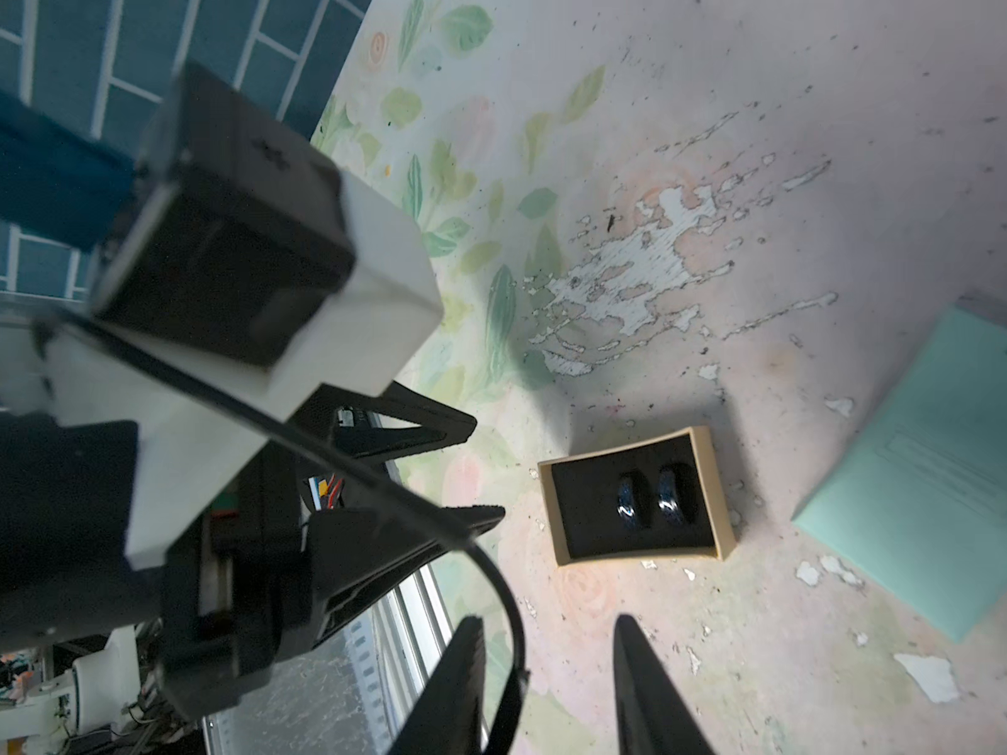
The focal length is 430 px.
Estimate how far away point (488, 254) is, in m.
0.263
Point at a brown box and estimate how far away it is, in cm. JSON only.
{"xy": [693, 436], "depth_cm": 17.0}
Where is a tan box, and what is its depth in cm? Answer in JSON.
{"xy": [710, 491], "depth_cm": 16.8}
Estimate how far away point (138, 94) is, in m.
0.362
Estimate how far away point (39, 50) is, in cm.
31.7
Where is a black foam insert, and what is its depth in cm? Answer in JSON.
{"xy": [588, 478], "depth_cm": 20.1}
